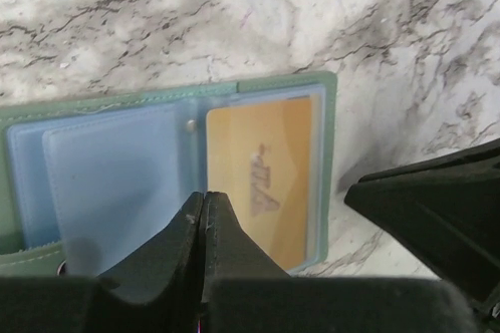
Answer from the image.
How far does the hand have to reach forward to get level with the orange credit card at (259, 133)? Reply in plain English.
Along the tool axis, the orange credit card at (259, 133) sits beyond the tool tip by 5 centimeters.

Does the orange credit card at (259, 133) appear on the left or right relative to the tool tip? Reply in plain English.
With respect to the fingers, the orange credit card at (259, 133) is located on the right.

